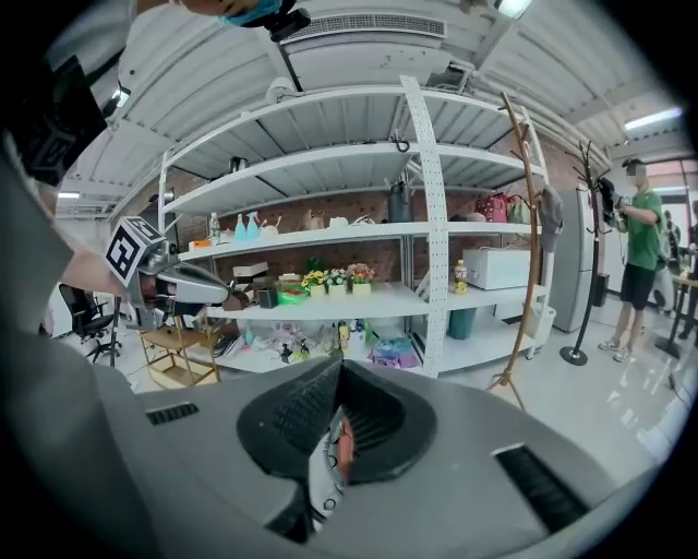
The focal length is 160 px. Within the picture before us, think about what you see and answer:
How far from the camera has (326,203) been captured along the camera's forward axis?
138.7cm

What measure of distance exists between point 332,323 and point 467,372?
3.961ft

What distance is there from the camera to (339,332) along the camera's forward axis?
4.072ft

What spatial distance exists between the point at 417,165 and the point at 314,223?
78.0cm

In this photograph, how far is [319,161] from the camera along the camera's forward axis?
0.766 meters

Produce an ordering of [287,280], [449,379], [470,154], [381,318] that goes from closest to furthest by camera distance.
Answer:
[470,154]
[449,379]
[287,280]
[381,318]

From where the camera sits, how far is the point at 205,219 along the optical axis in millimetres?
1462

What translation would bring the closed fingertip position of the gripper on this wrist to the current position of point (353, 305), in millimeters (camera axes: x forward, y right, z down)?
(841, 43, 94)

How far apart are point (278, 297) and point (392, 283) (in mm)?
899

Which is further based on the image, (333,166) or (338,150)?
(333,166)

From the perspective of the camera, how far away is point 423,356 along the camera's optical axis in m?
1.103

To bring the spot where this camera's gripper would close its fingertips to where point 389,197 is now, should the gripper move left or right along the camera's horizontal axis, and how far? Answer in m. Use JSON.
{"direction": "right", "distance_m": 0.233}

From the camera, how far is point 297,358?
1.102m

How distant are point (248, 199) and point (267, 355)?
1.265m

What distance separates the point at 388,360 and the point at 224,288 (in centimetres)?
100.7

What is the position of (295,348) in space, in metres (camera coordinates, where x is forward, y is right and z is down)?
(1.153, -0.394, 0.517)

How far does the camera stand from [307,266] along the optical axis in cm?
124.5

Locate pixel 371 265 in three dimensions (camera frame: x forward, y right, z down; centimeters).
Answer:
(147.6, 21.4, -12.5)

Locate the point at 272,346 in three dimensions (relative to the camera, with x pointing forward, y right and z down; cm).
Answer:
(116.0, -58.3, 51.7)

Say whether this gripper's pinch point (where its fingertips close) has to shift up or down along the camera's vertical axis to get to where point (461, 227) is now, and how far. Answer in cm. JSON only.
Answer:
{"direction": "up", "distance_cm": 32.5}

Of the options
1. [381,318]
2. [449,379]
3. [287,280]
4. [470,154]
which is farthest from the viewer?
[381,318]

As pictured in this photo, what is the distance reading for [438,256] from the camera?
774 millimetres

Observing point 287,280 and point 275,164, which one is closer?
point 275,164

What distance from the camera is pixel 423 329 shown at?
135.0 centimetres

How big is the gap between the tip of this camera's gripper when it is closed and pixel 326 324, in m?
1.502

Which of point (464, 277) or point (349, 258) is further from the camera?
point (349, 258)

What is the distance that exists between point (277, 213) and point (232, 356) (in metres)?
1.310
